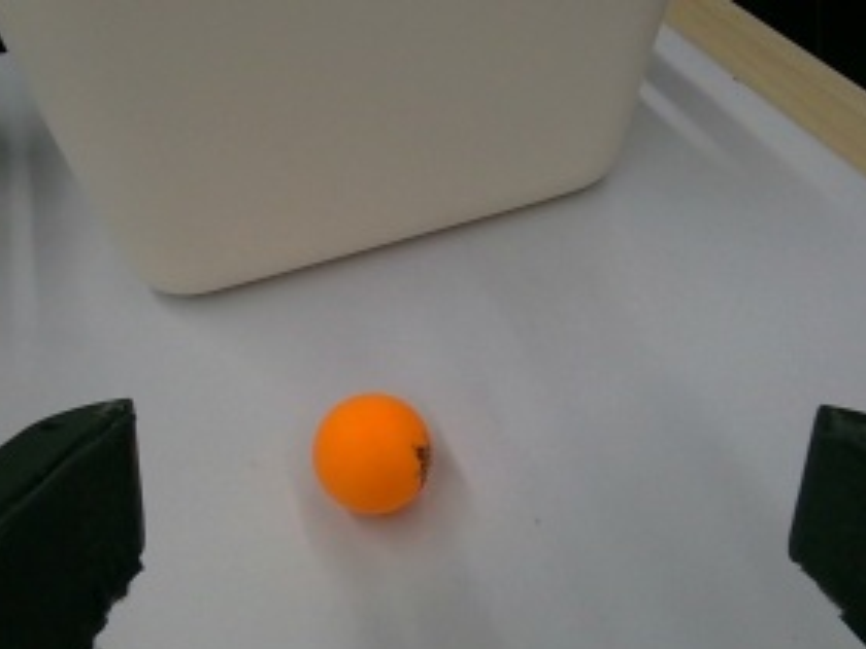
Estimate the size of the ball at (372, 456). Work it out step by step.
Physical size ~ 3.9 cm
Opposite edges: (372, 394), (372, 514)
Size in the image = 514 - 394 = 120 px
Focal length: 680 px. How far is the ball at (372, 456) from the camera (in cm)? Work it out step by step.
Depth = focal length * physical size / size in the image = 680 * 3.9 / 120 = 22.1 cm
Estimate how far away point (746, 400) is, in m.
0.26
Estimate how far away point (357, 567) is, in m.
0.22
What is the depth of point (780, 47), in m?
0.44
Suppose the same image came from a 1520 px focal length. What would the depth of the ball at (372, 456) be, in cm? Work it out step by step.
Depth = focal length * physical size / size in the image = 1520 * 3.9 / 120 = 49.4 cm
